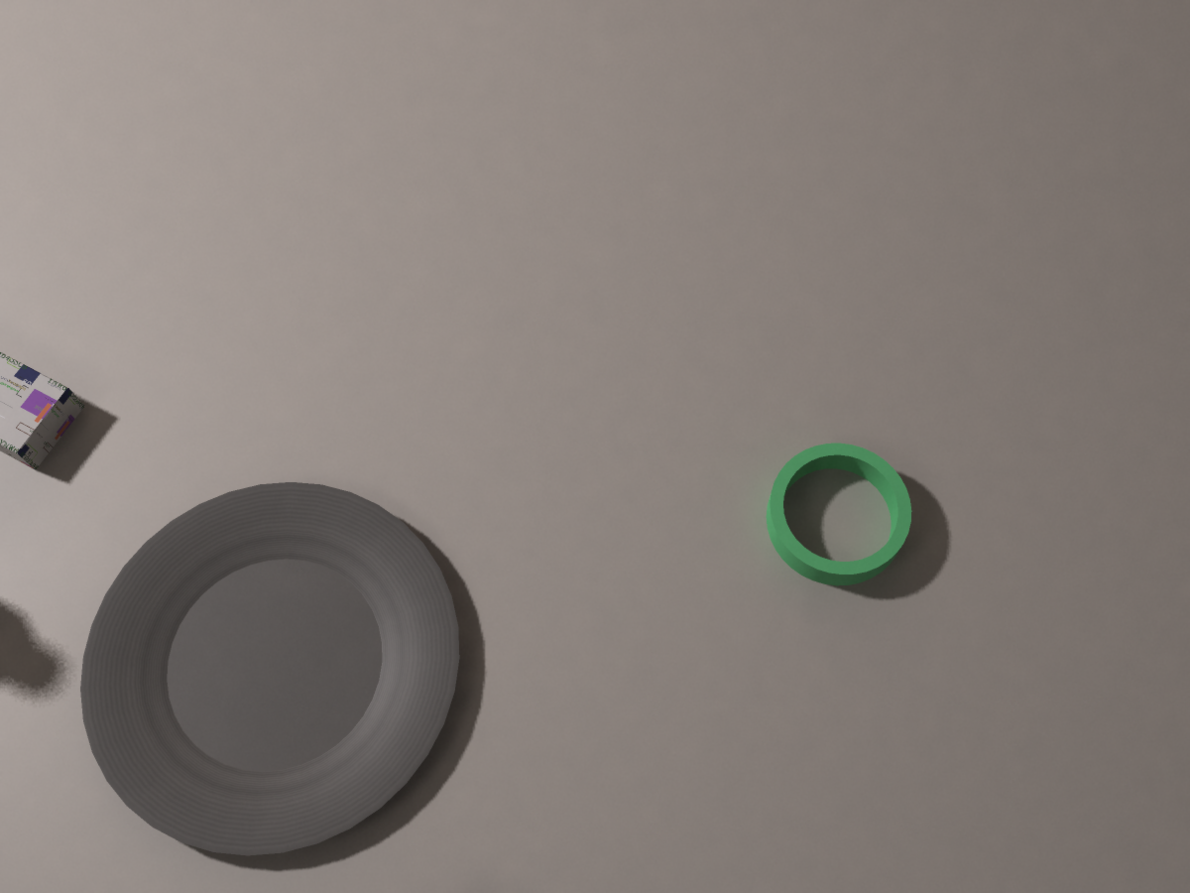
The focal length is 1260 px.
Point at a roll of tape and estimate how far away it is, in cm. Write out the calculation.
Pixel: (857, 465)
Endpoints: (774, 482), (901, 545)
Size in pixels = √((901 - 774)² + (545 - 482)²) = 142 px
Actual size ≈ 9.2 cm
Distance from the camera = focal length × actual size / size in pixels = 1260 × 9.2 / 142 = 81.6 cm
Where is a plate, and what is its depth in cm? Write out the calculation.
Pixel: (270, 669)
Endpoints: (126, 805), (412, 533)
Size in pixels = √((412 - 126)² + (805 - 533)²) = 395 px
Actual size ≈ 24.4 cm
Distance from the camera = focal length × actual size / size in pixels = 1260 × 24.4 / 395 = 77.8 cm
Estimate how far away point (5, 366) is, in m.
0.888
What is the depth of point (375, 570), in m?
0.843
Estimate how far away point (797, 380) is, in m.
0.904
